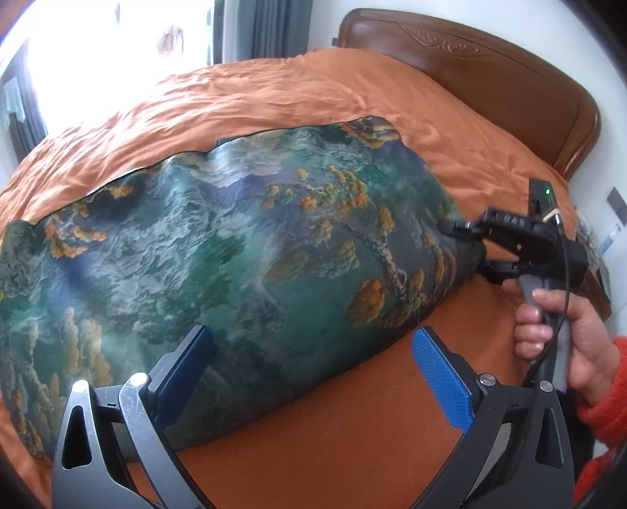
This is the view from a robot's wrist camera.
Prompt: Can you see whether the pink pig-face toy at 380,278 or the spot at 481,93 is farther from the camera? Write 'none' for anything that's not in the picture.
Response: none

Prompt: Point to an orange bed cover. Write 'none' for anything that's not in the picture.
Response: 313,101

